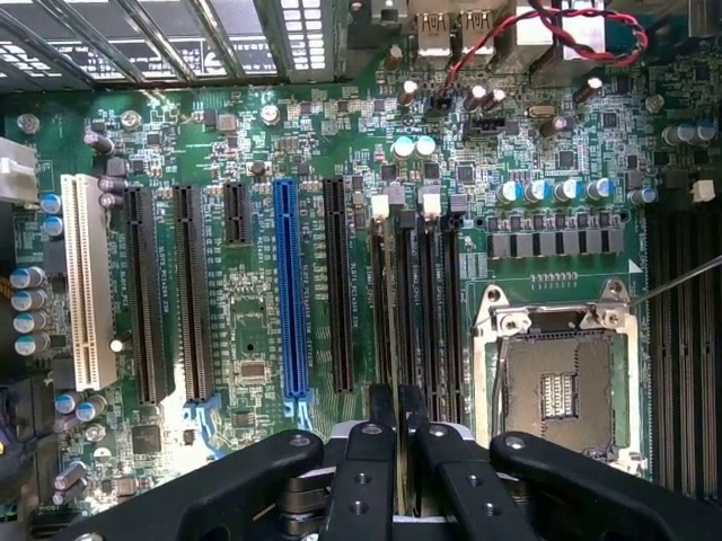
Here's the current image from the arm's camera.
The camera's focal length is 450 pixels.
Given the point at (x=526, y=471) and the point at (x=485, y=92), the farther one from the lens is the point at (x=485, y=92).
Between the point at (x=346, y=269) and the motherboard at (x=249, y=225), the distance is 45 millimetres.
From the lens, the point at (x=346, y=269) is about 190 millimetres away.
The estimated depth of the point at (x=351, y=451) from the camera is 100 millimetres.
A string stretched from the point at (x=79, y=416) to the point at (x=439, y=20) would measure 217 millimetres.
A straight line from the point at (x=505, y=272) to the point at (x=351, y=451) would be 125 millimetres long.
